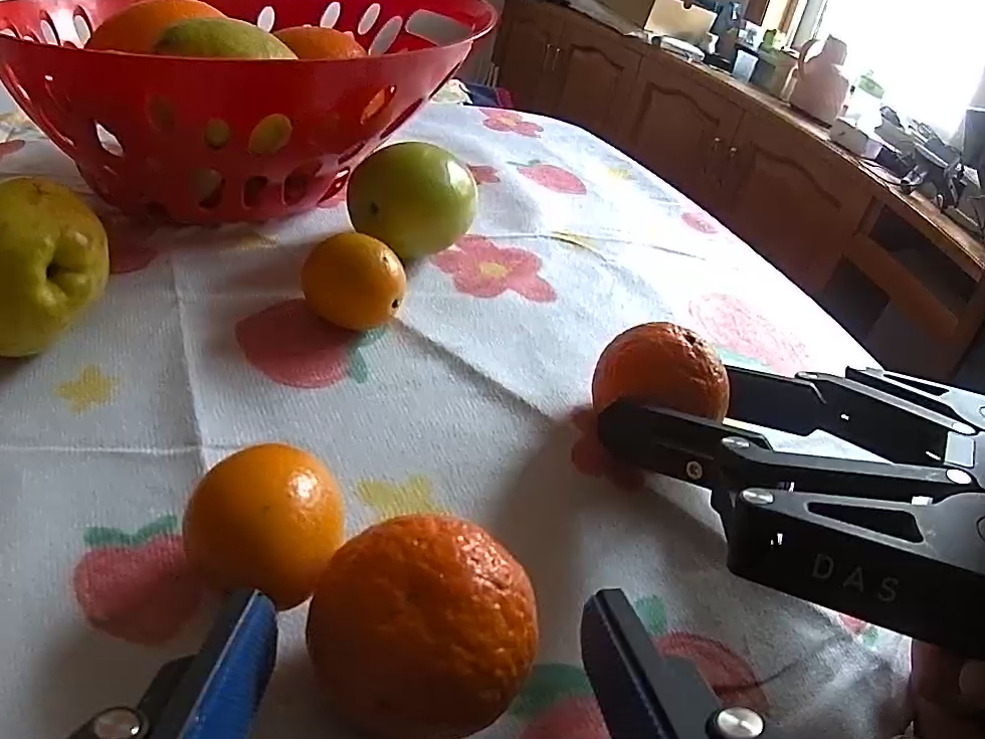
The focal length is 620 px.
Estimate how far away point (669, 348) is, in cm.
17.8
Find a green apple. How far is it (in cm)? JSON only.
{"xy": [23, 258], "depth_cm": 14.0}
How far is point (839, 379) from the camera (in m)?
0.176
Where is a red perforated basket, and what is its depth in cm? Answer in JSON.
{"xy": [196, 141], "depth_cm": 18.5}
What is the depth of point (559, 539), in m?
0.170
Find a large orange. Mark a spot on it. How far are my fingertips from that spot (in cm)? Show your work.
Where the fingertips would meet: at (433, 604), depth: about 13.1 cm
Large orange: at (419, 626), depth: about 10.4 cm
Ahead = object depth - fingertip depth = 10.4 - 13.1 = -2.7 cm
Right of the fingertips: about -0.2 cm
Down from the fingertips: about -0.3 cm
Straight-line distance = sqrt(ahead^2 + right^2 + down^2) = sqrt((-2.7)^2 + (-0.2)^2 + (-0.3)^2) = 2.7 cm
